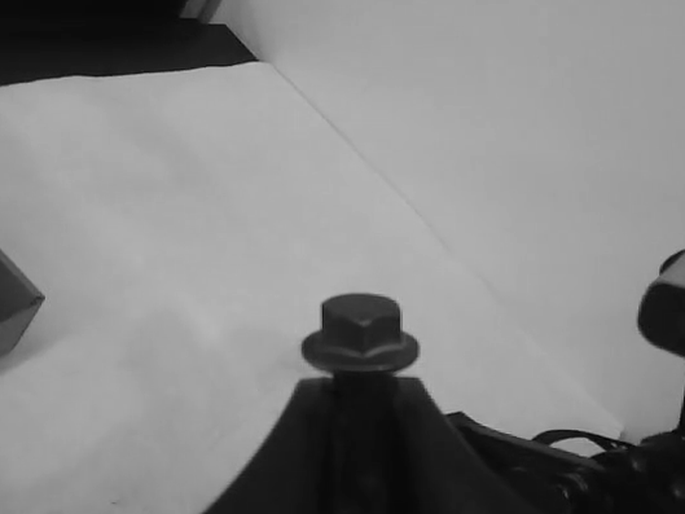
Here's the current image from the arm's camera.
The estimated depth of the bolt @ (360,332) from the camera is 10 cm.
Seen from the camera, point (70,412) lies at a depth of 35 cm.
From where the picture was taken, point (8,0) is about 52 cm away.
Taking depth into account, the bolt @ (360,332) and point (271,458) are 2 cm apart.
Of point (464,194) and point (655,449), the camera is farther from point (464,194).
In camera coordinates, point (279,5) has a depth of 66 cm.
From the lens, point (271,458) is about 9 cm away.
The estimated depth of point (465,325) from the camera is 59 cm.
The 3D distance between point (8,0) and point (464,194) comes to 42 cm.
